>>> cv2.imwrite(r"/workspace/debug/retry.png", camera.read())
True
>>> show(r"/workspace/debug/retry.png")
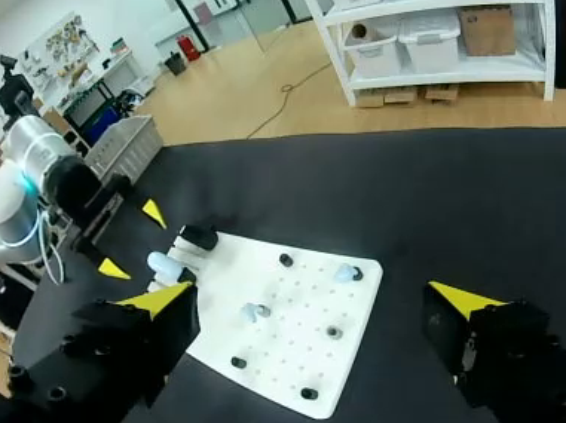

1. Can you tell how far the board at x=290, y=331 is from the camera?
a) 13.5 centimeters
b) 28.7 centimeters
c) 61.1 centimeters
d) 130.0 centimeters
b
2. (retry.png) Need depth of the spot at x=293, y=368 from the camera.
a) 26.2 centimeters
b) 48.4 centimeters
a
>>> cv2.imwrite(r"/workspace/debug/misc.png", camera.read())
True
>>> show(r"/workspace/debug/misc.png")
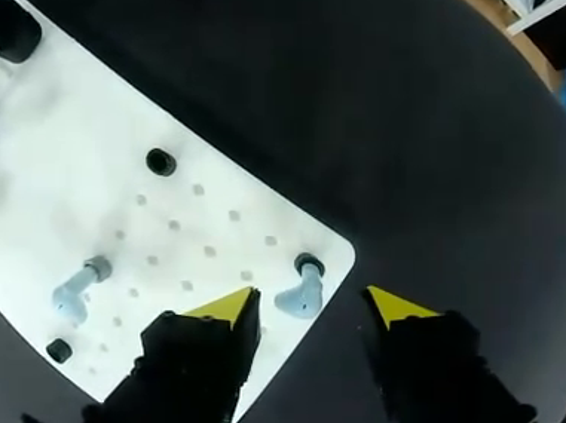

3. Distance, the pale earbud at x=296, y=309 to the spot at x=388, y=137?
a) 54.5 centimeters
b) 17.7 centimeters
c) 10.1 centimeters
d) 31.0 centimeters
c
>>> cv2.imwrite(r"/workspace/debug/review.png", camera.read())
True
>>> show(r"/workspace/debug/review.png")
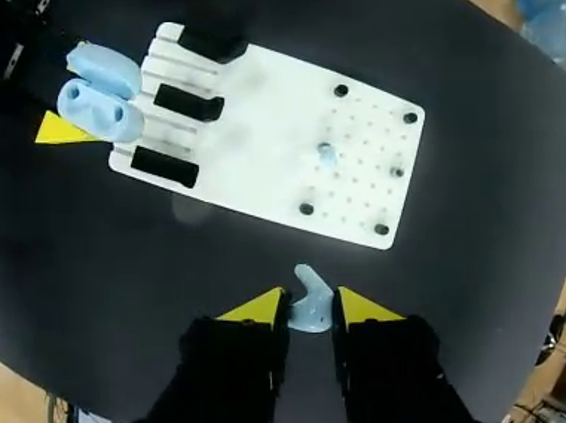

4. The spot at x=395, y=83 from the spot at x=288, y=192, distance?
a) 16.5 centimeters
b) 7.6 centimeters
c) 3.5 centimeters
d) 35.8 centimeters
a
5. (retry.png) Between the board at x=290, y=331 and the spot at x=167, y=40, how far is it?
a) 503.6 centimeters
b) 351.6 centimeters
a
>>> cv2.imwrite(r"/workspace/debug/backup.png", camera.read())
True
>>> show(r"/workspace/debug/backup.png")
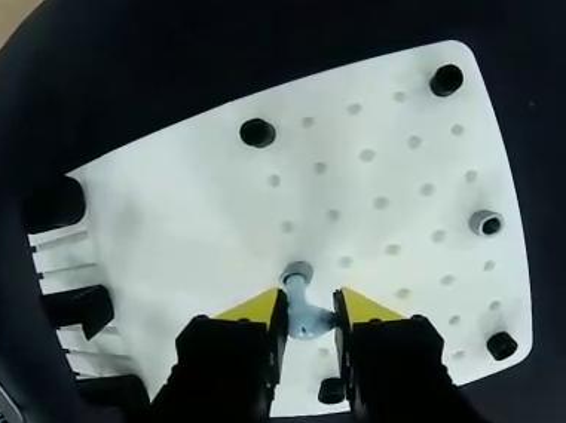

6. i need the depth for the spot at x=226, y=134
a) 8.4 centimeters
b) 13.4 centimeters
b
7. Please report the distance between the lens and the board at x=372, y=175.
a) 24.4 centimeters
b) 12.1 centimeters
b
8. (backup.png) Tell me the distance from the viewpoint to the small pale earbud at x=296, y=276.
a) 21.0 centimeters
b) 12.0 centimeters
b
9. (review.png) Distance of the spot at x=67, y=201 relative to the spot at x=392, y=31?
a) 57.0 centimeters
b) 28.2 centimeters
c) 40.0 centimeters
c
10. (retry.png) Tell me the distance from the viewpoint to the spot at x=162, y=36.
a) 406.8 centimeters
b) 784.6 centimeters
a
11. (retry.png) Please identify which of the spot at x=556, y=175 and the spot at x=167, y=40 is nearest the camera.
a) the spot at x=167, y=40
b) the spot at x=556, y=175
b
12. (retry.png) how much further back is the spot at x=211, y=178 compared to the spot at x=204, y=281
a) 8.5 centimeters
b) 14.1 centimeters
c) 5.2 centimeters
b
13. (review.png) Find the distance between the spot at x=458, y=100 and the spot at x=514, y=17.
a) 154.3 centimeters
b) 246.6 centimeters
a
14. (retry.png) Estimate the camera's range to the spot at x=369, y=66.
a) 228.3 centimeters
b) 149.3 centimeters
b
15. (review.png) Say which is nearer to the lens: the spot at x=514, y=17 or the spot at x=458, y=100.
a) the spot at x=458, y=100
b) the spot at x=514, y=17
a
